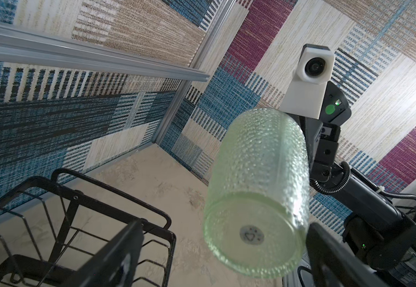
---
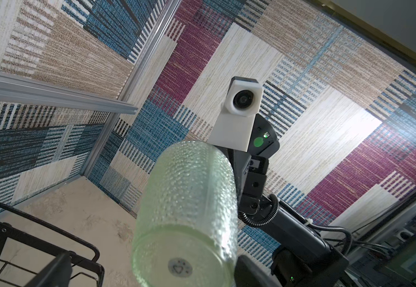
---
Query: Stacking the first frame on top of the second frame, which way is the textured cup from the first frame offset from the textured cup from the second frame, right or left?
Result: right
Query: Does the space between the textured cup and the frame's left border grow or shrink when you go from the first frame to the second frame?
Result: shrink
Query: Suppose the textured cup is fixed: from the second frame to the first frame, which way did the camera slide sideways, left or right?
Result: left
